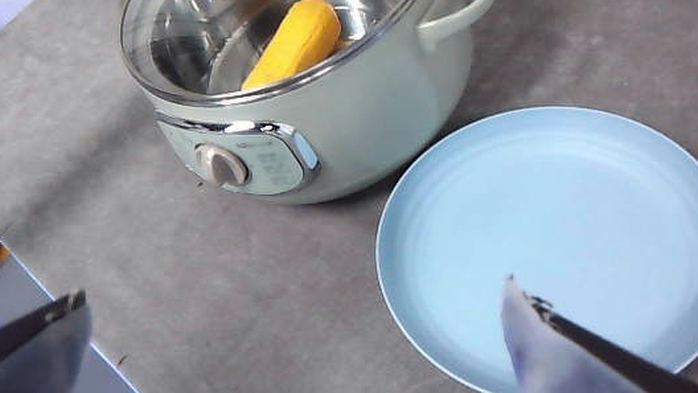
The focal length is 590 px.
In gripper-forward terms, how far away is the plate at <579, 203> from the tips? Measure in mm. Format: JSON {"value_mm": 234}
In gripper-forward terms, how far away is the stubby yellow corn cob at <307, 37> from the tips? Measure in mm. Format: JSON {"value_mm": 338}
Is the plate at <579, 203> positioned to the left or right of the gripper in this frame? Format: JSON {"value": "right"}
Tell me how to nudge the arm so it's aiming right at the stubby yellow corn cob at <307, 37>. Measure in mm. Format: JSON Use signs: + is right and up. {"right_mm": 5, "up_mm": 19}
